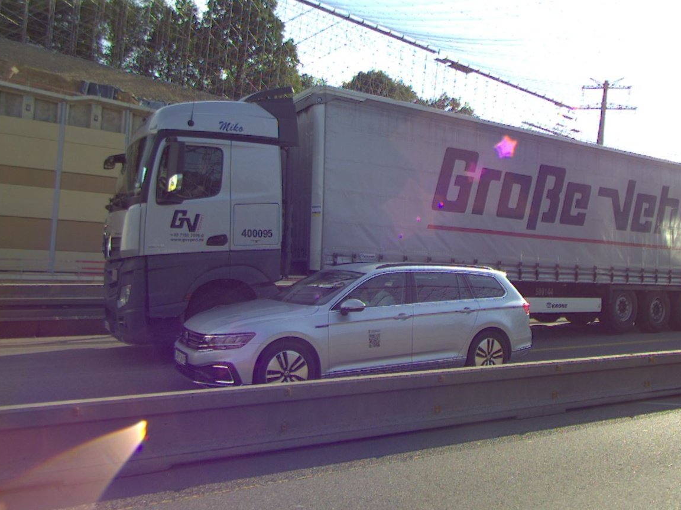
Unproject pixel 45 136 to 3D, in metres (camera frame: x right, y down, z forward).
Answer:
(-23.44, -9.04, 47.05)

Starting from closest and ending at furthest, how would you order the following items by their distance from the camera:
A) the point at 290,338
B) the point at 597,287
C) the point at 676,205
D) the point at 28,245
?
1. the point at 290,338
2. the point at 597,287
3. the point at 676,205
4. the point at 28,245

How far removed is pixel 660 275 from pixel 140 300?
11.7 m

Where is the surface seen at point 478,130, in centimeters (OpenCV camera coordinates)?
(255, -221, 1073)

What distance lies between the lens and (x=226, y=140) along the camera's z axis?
8.43 meters

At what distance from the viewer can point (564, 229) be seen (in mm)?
11958

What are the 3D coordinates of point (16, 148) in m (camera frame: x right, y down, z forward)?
(-25.10, -7.94, 45.89)

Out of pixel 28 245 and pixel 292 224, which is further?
pixel 28 245

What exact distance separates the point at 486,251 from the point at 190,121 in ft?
19.0

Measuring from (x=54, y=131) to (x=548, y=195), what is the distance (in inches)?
1799

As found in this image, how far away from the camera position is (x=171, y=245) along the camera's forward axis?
805cm

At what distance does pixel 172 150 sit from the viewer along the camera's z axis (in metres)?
7.86

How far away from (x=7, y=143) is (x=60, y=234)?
7626mm

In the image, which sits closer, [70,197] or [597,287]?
[597,287]

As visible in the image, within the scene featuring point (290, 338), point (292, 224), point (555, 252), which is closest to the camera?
point (290, 338)

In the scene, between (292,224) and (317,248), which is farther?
(292,224)

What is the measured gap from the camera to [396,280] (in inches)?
286

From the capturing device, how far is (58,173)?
4719 centimetres

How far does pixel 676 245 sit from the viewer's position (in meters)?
13.9

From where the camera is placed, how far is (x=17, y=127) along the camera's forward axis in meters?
46.1

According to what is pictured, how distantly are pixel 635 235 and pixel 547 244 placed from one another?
295cm

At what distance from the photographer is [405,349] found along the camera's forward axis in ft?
21.9

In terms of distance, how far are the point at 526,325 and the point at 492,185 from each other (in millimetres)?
3841
